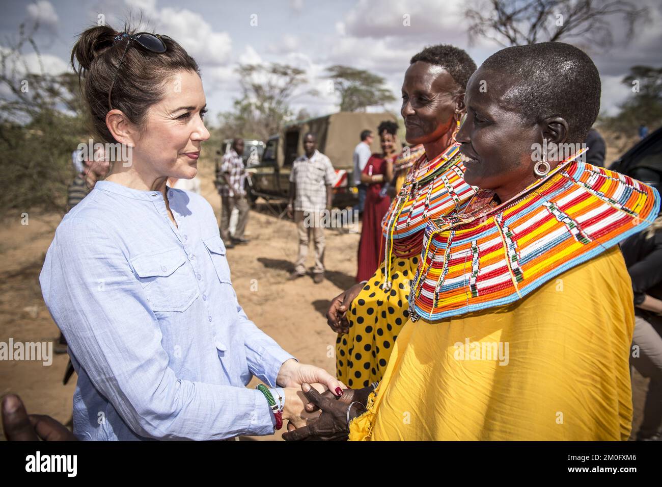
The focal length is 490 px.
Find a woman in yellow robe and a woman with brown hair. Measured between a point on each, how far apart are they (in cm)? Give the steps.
Woman in yellow robe: pixel (514, 278), depth: about 62.0 cm
Woman with brown hair: pixel (159, 270), depth: about 73.0 cm
Offset in the image plane: about 48.9 cm
Depth offset = 73.0 - 62.0 = 11.0 cm
Distance = sqrt(offset in the image plane^2 + depth offset^2) = sqrt(48.9^2 + 11.0^2) = 50.1 cm
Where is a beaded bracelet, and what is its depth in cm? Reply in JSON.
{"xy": [271, 405], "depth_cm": 81.4}
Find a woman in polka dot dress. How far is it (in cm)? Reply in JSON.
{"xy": [406, 214], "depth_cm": 106.8}
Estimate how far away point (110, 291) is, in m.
0.66
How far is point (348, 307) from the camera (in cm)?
114.8
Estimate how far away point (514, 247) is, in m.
0.64
